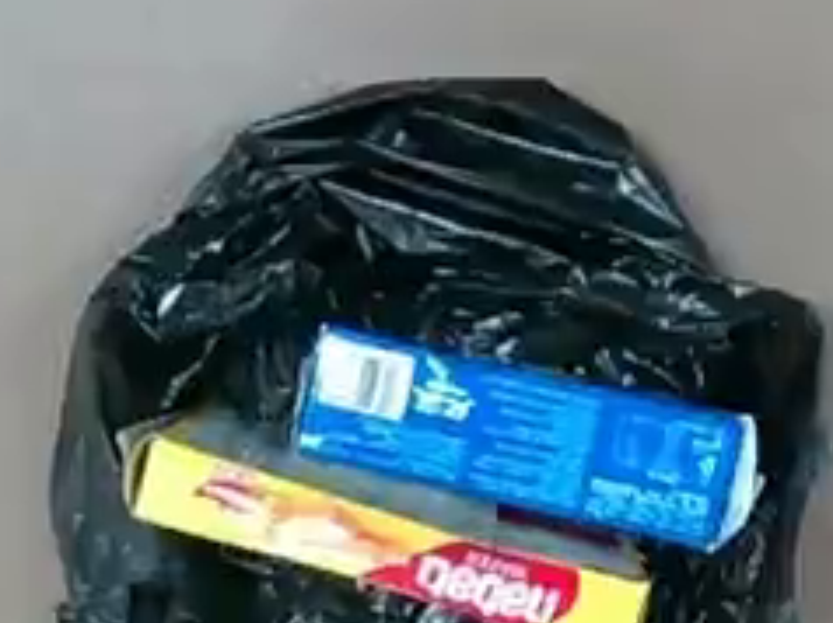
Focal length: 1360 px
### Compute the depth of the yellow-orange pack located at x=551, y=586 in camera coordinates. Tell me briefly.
Somewhere near 0.520 m.

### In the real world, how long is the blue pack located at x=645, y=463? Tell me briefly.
It's about 0.185 m long.

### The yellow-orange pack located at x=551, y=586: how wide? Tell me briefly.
Best guess: 0.043 m.

